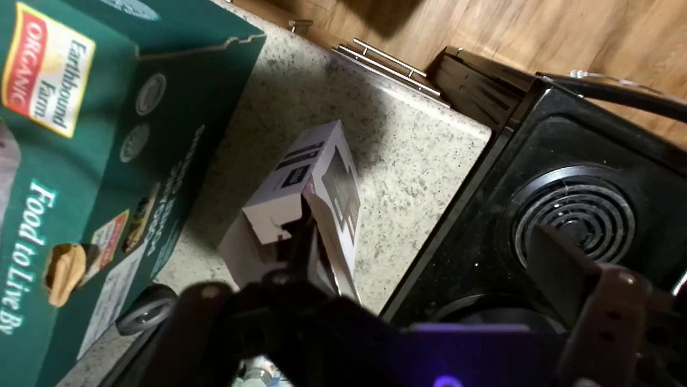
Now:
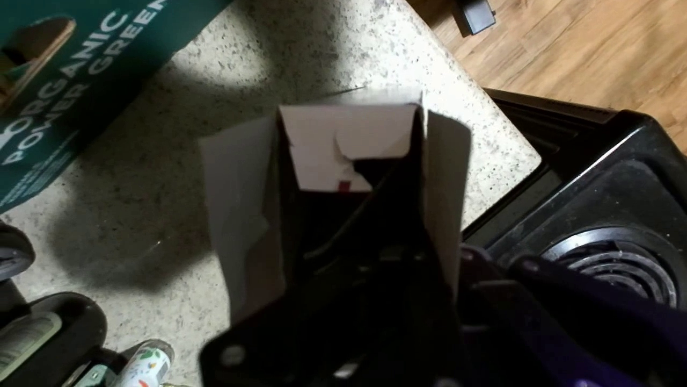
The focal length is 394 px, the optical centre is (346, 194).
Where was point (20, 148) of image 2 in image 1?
[153, 244]
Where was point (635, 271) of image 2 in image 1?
[585, 197]
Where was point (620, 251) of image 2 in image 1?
[566, 186]
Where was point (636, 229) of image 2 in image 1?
[576, 165]
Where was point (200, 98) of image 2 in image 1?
[239, 171]
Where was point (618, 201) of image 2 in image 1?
[552, 150]
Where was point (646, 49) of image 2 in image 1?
out of view
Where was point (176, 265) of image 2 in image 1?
hidden
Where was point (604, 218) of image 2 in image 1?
[547, 165]
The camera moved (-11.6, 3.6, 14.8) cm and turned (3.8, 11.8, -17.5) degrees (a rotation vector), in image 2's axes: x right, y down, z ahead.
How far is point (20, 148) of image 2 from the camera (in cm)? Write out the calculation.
Match in image 1: (153, 244)
Lens distortion: small
Without the rotation = (153, 244) rotated by (-3.8, -11.8, 17.5) degrees = (27, 196)
Shift in y = 196 - 148 = 48 px
Pixels from centre = 196 - 194 = 2 px
Depth = (focal length · move down - pixels from centre · move ahead) / shift = (394 · 3.6 - 2 · 14.8) / 48 = (1418.4 - 29.6) / 48 = 1388.8 / 48 = 28.9 cm
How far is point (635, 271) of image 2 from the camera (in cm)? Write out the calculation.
Match in image 1: (585, 197)
Lens distortion: small
Without the rotation = (585, 197) rotated by (-3.8, -11.8, 17.5) degrees = (473, 276)
Shift in x = 473 - 635 = -162 px
Pixels from centre = 473 - 346 = 127 px
Depth = (focal length · move right - pixels from centre · move ahead) / shift = (394 · (-11.6) - 127 · 14.8) / (-162) = (-4570.4 - 1879.6) / (-162) = -6450 / (-162) = 39.8 cm
